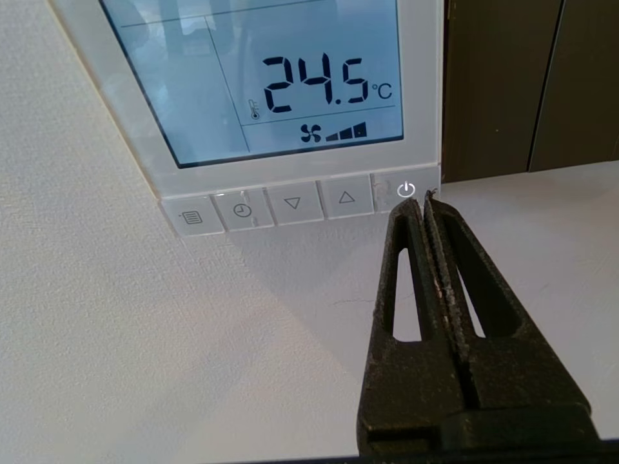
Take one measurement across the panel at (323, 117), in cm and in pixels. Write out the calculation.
Actual size ≈ 8.5 cm
Opposite edges: (113, 117), (441, 117)
Size in the image = 441 - 113 = 328 px
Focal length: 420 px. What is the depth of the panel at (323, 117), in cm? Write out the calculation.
Depth = focal length * actual size / size in the image = 420 * 8.5 / 328 = 10.9 cm
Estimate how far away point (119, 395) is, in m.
0.215
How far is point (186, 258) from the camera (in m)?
0.161
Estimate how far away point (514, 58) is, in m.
0.109
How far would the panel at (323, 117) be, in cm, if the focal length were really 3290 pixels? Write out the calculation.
Depth = focal length * actual size / size in the image = 3290 * 8.5 / 328 = 85.3 cm
